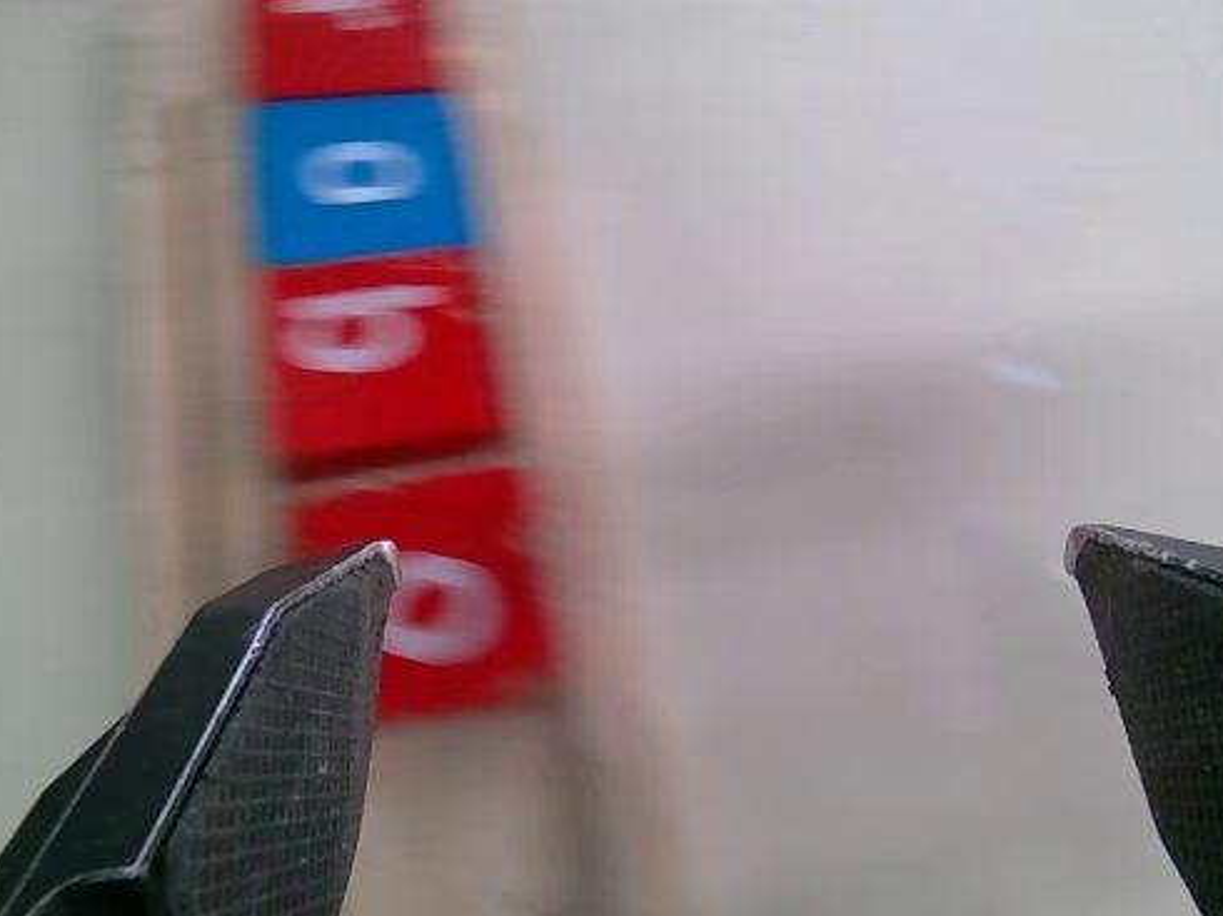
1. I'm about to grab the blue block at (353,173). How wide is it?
About 3.1 cm
